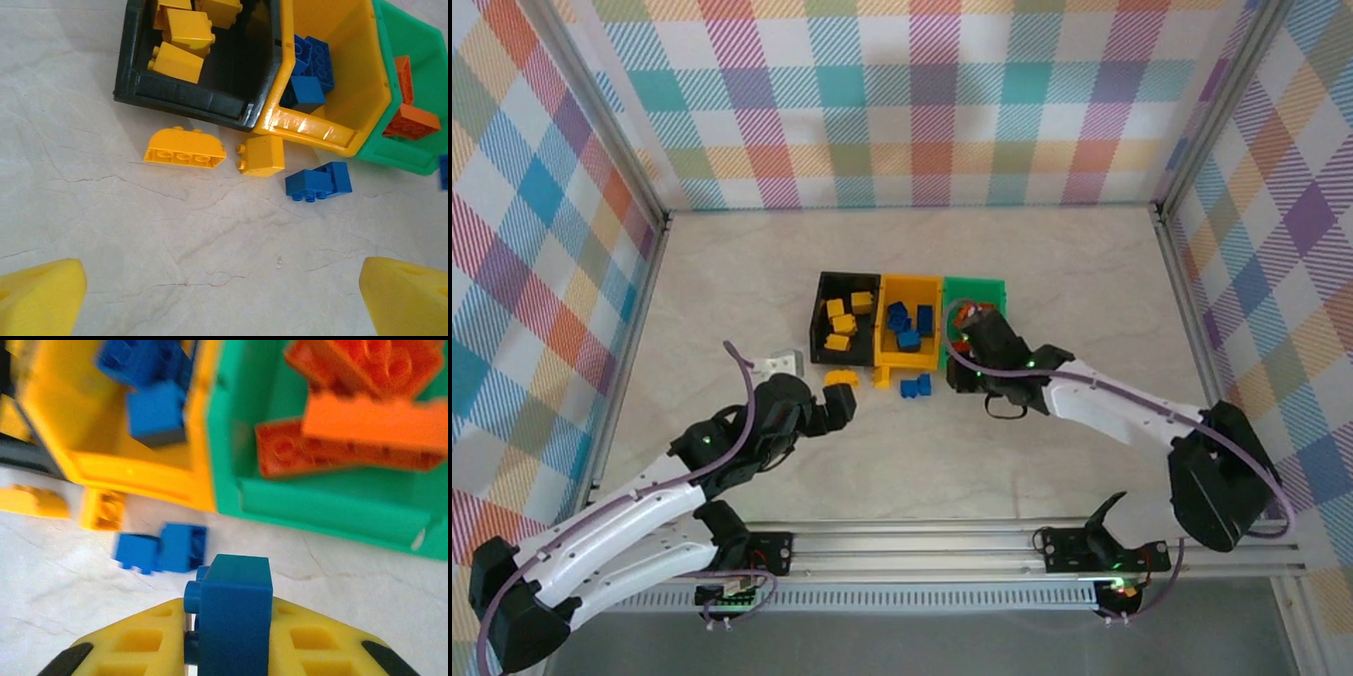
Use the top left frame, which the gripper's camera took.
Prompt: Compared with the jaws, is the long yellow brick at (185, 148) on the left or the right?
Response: Easy: left.

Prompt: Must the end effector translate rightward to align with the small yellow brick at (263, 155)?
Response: yep

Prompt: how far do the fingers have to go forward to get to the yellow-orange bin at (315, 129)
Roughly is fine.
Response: Roughly 18 cm ahead of the tips.

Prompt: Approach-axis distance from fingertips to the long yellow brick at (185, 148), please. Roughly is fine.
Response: Looks like 13 cm.

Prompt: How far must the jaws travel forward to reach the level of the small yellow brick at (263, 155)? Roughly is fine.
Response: 16 cm along the approach axis.

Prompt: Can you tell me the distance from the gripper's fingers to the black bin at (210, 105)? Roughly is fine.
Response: The fingertips are 16 cm from the black bin at (210, 105).

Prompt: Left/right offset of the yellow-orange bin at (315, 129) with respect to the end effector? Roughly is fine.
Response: For the yellow-orange bin at (315, 129): 9 cm to the right.

